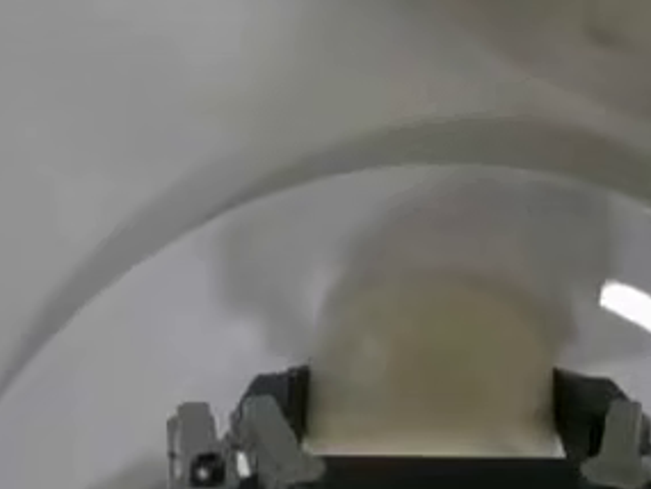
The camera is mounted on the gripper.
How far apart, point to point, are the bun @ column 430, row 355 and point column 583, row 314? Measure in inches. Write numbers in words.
two inches

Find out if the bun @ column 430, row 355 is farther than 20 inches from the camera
no

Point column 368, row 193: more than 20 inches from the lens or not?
no

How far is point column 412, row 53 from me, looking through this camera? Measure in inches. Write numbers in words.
ten inches

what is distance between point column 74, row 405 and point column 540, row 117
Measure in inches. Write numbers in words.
seven inches

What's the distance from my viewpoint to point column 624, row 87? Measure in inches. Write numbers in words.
ten inches

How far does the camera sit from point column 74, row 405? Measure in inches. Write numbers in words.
nine inches

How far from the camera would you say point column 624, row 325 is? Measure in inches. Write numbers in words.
nine inches

